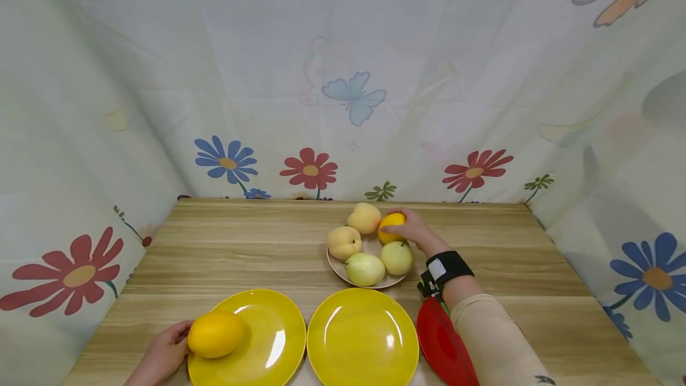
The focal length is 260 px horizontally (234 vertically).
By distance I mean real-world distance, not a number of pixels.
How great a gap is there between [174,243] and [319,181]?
39.4 cm

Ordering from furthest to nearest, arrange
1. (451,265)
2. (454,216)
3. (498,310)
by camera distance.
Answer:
(454,216), (451,265), (498,310)

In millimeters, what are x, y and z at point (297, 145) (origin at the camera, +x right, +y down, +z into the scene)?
(-98, -124, 626)

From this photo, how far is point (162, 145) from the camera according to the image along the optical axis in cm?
63.6

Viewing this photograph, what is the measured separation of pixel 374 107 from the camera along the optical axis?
53.3cm

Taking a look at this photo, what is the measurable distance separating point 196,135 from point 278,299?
443 millimetres

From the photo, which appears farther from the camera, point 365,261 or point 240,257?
point 240,257

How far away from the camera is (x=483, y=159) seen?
62.7cm

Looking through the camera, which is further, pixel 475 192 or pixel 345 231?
pixel 475 192

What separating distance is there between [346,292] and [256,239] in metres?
0.277

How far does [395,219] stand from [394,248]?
0.082m

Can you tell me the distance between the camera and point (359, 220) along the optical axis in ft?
2.010

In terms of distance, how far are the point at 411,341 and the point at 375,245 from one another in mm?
240

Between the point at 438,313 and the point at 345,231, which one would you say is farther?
the point at 345,231

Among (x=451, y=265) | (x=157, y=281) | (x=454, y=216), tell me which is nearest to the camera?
(x=451, y=265)

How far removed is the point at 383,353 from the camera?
1.473ft

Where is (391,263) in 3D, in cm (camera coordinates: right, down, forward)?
(11.1, 16.5, 54.5)

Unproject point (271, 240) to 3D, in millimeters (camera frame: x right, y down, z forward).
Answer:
(-168, 134, 659)

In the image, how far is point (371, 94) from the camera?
1.685ft

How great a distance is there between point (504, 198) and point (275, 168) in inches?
25.61

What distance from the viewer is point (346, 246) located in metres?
0.574

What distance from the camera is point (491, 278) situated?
58.5 centimetres

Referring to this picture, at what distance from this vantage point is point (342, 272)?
568mm
